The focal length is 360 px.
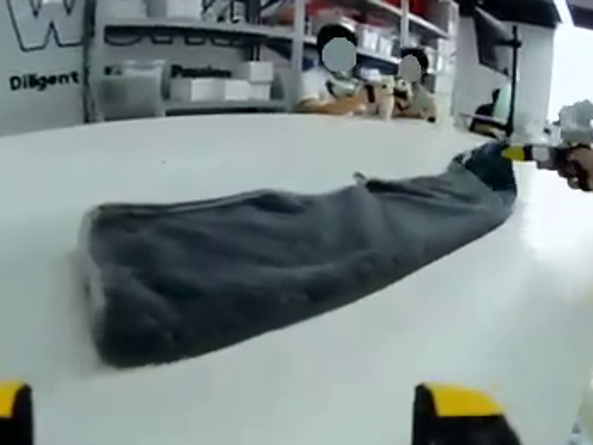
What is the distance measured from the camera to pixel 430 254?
1.067 feet

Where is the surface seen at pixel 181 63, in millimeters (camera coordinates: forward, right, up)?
(2606, -897, 1301)

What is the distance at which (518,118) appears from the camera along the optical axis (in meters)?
3.20

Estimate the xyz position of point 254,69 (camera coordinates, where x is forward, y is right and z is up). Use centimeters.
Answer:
(249.4, -28.3, 114.6)

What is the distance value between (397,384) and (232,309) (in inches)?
4.16

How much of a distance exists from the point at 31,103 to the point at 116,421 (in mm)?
2679

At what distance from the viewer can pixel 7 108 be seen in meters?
1.79

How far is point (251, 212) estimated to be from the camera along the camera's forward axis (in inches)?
12.64

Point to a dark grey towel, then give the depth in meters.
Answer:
(264, 263), 0.258 meters

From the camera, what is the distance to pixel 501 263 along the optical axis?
33.9cm

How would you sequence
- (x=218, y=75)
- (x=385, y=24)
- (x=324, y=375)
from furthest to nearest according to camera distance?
(x=385, y=24) → (x=218, y=75) → (x=324, y=375)

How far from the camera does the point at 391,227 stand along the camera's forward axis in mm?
336

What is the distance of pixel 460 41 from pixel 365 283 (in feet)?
20.17

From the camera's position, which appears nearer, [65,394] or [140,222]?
[65,394]

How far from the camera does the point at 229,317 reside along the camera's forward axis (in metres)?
0.20

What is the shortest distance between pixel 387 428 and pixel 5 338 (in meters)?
0.23

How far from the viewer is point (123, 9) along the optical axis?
5.637 ft

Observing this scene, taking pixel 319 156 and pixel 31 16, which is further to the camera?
pixel 31 16
